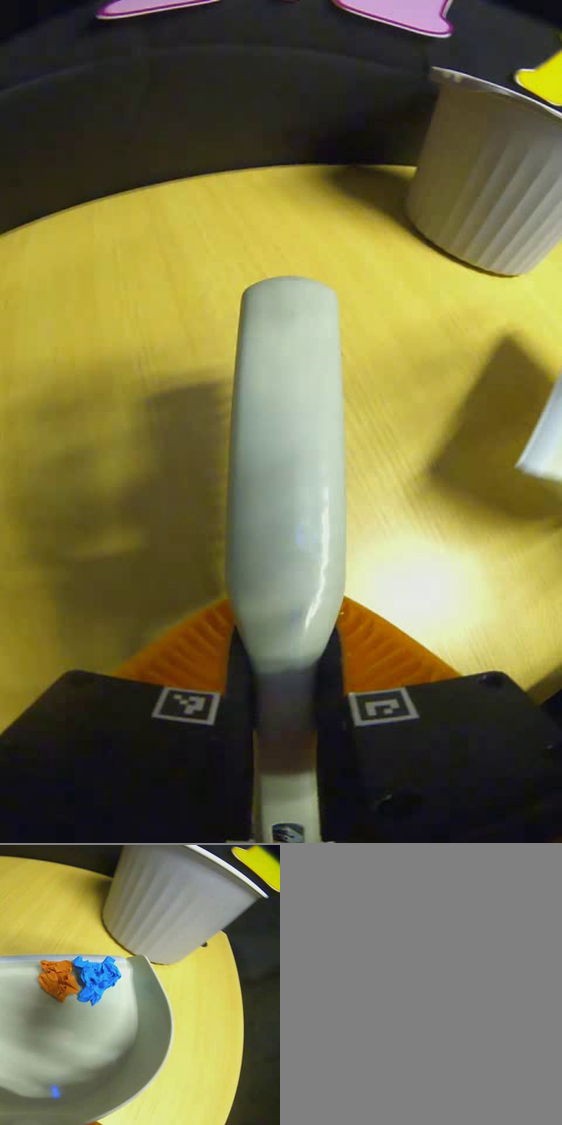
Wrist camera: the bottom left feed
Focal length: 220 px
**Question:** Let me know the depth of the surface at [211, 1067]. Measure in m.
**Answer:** About 0.330 m.

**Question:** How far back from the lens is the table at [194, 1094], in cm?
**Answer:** About 28.9 cm.

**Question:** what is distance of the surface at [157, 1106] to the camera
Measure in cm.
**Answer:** About 25.3 cm.

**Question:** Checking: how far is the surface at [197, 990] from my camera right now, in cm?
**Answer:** About 40.4 cm.

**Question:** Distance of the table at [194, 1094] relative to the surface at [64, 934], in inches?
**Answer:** About 14.2 in.

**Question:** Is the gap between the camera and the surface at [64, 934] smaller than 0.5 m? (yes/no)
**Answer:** Yes.

